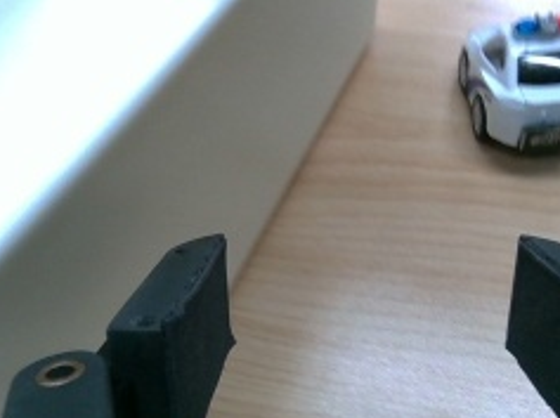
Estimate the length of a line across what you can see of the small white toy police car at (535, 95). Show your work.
Actual size ~ 4.4 cm
Edge pixels: (519, 22), (547, 148)
Size in pixels = sqrt((547 - 519)**2 + (148 - 22)**2) = 129 px
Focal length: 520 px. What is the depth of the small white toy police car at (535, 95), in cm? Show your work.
Distance from the camera = focal length * actual size / size in pixels = 520 * 4.4 / 129 = 17.7 cm
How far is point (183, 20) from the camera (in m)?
0.258
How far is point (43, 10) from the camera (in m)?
0.271
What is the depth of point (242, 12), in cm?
13.3
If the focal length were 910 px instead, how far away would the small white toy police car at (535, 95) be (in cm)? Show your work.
Distance from the camera = focal length * actual size / size in pixels = 910 * 4.4 / 129 = 31.0 cm
